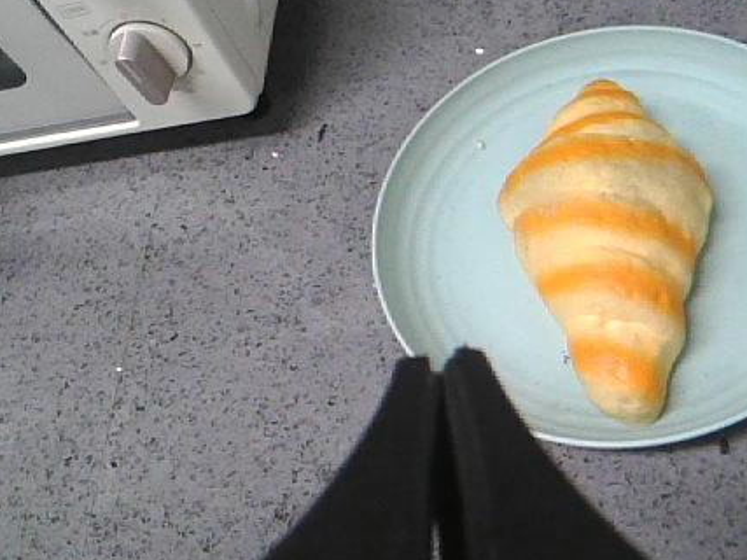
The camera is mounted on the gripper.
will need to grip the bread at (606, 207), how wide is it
Probably around 74 millimetres.

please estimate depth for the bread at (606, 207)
321 millimetres, roughly.

